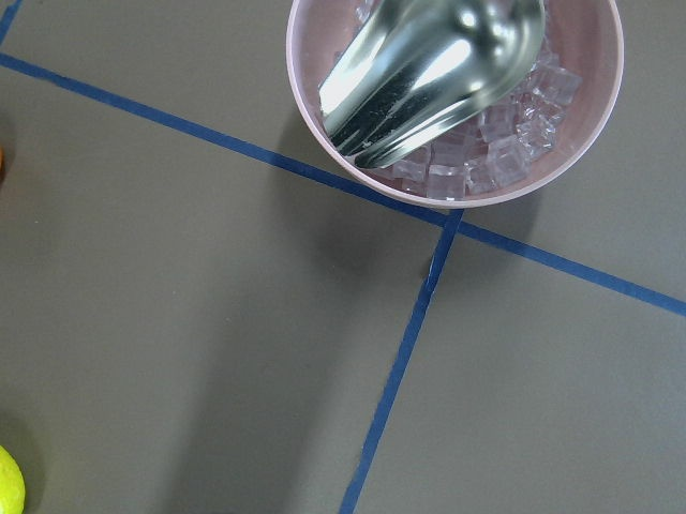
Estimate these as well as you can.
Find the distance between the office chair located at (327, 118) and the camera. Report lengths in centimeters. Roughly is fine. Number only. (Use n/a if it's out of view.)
n/a
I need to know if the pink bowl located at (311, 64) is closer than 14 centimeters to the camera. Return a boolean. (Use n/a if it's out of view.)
False
